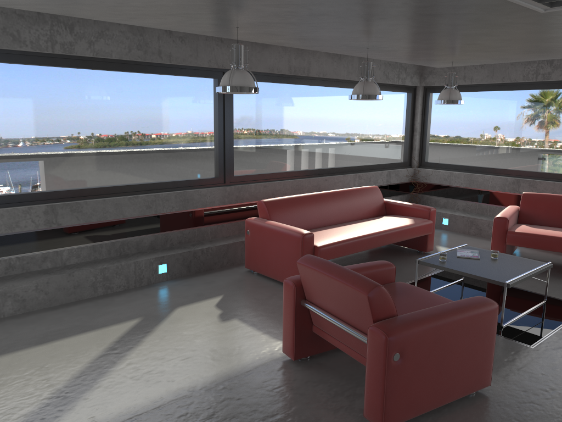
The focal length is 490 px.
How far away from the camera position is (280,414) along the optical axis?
10.3 feet

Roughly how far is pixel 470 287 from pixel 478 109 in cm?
395

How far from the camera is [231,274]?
5.88 meters

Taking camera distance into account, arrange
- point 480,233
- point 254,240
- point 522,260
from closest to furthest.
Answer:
point 522,260, point 254,240, point 480,233

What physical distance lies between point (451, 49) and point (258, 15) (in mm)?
2713

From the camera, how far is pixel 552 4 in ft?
11.0

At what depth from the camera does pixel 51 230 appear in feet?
16.5

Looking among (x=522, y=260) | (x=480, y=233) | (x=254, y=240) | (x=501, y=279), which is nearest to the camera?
(x=501, y=279)

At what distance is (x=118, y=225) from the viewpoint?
18.0ft

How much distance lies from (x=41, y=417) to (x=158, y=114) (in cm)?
364

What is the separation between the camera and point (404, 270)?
20.2 ft

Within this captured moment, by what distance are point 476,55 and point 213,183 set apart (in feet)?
11.9

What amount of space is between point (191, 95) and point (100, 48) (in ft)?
4.10

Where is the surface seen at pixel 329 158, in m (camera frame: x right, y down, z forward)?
(0.77, -0.84, 7.78)

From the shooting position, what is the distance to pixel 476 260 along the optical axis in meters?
5.11

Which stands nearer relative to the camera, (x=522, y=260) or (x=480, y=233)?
(x=522, y=260)

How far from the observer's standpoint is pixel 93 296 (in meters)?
5.08

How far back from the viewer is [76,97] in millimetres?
5120

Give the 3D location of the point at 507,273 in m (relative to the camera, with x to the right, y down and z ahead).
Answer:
(2.18, 0.60, 4.68)

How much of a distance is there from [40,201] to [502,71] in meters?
6.91

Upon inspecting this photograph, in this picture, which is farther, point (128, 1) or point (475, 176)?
point (475, 176)

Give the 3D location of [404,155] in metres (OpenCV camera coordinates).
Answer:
(2.31, -1.03, 9.11)

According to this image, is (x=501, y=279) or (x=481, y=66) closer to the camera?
(x=501, y=279)
